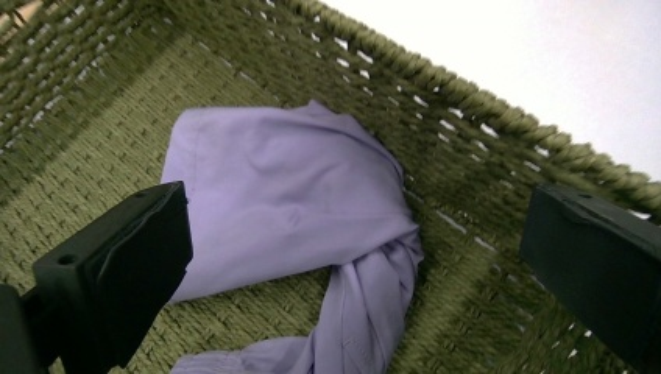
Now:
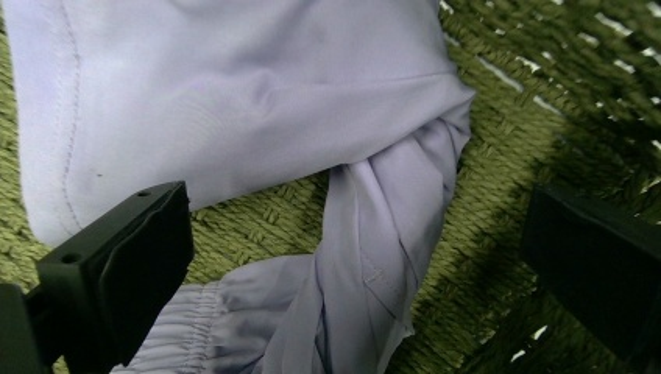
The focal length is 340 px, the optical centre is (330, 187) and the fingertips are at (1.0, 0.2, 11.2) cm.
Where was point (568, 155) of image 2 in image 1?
[502, 279]
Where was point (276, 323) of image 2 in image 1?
out of view
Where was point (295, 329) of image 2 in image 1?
out of view
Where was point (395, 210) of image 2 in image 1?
[367, 297]
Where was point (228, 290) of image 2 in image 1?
[247, 356]
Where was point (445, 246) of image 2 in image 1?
[414, 344]
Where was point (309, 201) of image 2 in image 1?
[315, 297]
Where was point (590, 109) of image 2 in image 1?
[510, 247]
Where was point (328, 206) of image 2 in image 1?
[326, 297]
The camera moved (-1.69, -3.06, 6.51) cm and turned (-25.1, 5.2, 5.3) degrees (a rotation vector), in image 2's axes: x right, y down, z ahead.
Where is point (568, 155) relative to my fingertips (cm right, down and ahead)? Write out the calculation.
In image 1: (502, 279)
Lens distortion: small
With the camera's turn undone = (502, 279) rotated by (25.1, -5.2, -5.3) degrees = (464, 113)
Parallax in x = 464 - 568 = -104 px
Pixels from centre = 464 - 330 = 134 px
Depth = (focal length · move right - pixels from centre · move ahead) / parallax = (340 · (-1.69) - 134 · 6.51) / (-104) = (-574.6 - 872.34) / (-104) = -1446.94 / (-104) = 13.9 cm
Right of the camera = (x - centre x) · depth / focal length = (568 - 330) · 13.9 / 340 = 9.7 cm
Down from the camera = (y - centre y) · depth / focal length = (155 - 187) · 13.9 / 340 = -1.3 cm
Offset = (right, down, depth) - fingertips = (9.7, -1.3, 13.9) - (1.0, 0.2, 11.2) = (8.7, -1.5, 2.7) cm
Would the fingertips close on that exact spot? no
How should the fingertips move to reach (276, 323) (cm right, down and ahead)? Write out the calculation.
In image 1: out of view, so can't triangulate
Estimated depth ≈ 12.9 cm
Right of the camera = (x - centre x) · depth / focal length = (276 - 330) · 12.9 / 340 = -2.0 cm
Down from the camera = (y - centre y) · depth / focal length = (323 - 187) · 12.9 / 340 = 5.2 cm
Offset = (right, down, depth) - fingertips = (-2.0, 5.2, 12.9) - (1.0, 0.2, 11.2) = (-3.0, 5.0, 1.7) cm
Would the fingertips close on that exact spot? no
